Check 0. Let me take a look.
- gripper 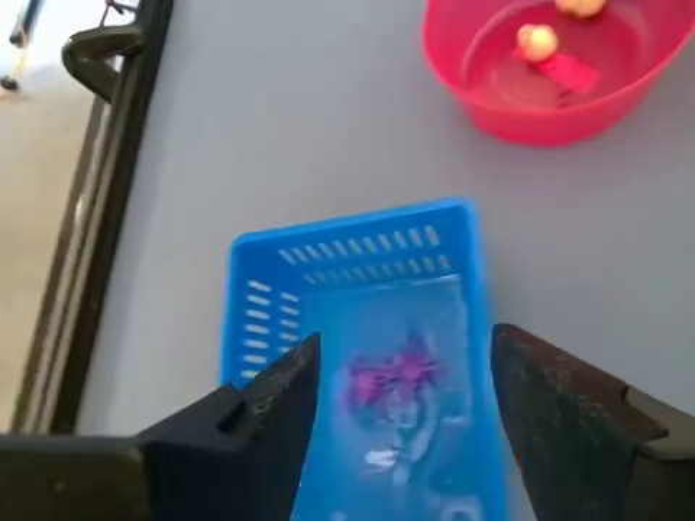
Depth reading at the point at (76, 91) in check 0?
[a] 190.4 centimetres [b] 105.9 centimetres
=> [a]
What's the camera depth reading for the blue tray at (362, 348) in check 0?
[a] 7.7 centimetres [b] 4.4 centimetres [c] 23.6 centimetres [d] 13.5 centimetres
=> [c]
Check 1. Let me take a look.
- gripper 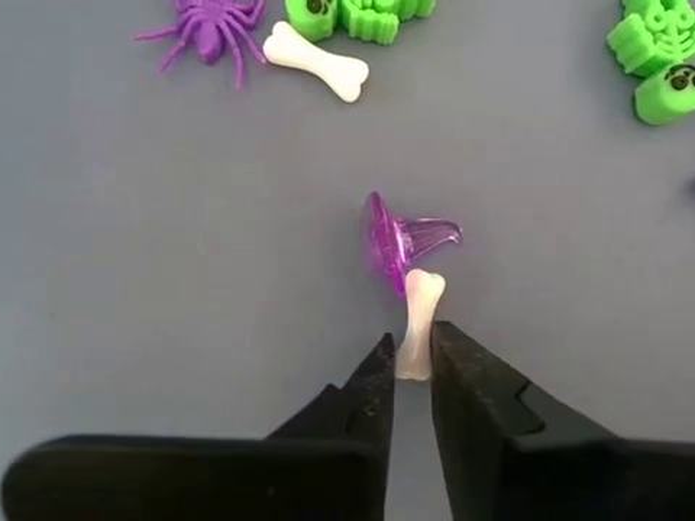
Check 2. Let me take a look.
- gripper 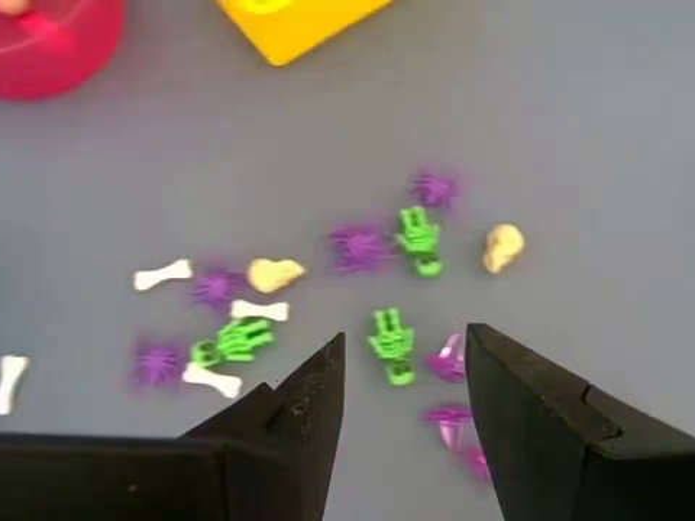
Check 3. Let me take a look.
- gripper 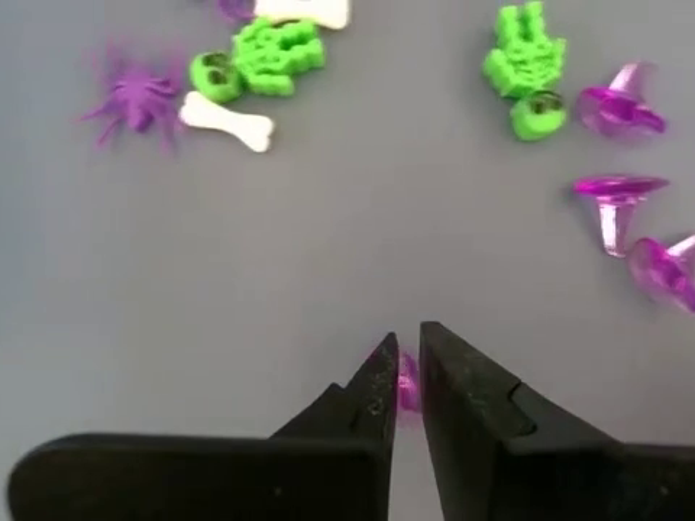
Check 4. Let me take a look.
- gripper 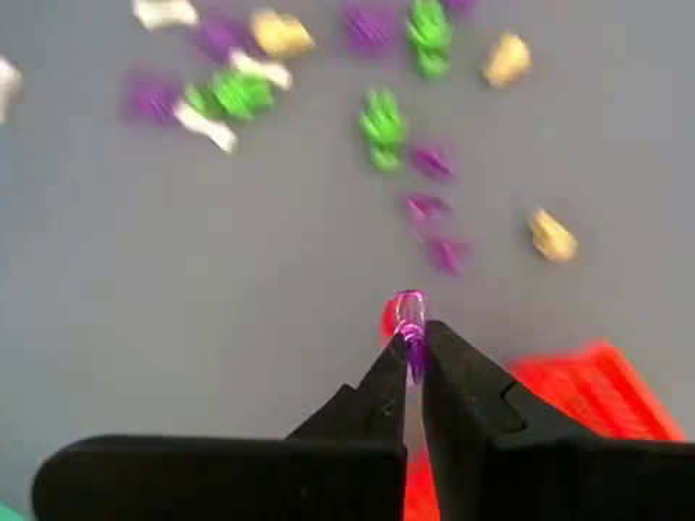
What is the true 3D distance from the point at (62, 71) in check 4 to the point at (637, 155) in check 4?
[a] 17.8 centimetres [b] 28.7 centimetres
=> [b]
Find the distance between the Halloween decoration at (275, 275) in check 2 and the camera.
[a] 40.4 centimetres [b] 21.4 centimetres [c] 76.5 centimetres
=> [b]
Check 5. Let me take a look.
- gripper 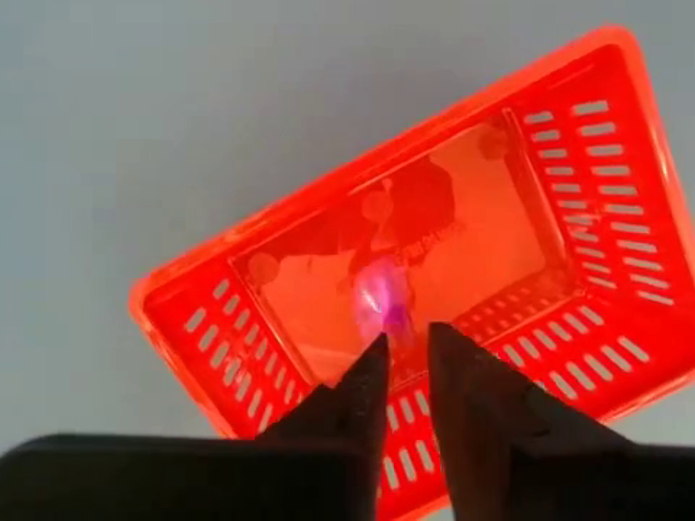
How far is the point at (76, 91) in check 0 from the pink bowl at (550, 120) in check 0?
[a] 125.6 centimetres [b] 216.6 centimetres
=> [b]
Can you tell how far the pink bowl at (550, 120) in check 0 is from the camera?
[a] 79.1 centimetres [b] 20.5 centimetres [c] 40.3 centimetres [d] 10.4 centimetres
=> [b]
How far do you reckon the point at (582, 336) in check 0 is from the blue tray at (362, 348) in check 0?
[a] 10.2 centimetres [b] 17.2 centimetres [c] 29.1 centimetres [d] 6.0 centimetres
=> [a]
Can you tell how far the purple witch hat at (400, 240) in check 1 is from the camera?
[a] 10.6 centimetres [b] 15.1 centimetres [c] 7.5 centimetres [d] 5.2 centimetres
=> [a]
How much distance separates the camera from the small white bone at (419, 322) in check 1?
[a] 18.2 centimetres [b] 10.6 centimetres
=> [b]
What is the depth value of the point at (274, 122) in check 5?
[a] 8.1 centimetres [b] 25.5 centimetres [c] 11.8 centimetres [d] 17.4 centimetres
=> [d]
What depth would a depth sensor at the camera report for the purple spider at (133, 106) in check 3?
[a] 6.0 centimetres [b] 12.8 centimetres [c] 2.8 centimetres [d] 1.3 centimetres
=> [b]
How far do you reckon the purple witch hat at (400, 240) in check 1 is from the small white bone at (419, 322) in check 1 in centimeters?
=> 1.9 centimetres.
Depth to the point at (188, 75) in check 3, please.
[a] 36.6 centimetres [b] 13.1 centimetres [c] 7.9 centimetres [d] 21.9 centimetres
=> [b]
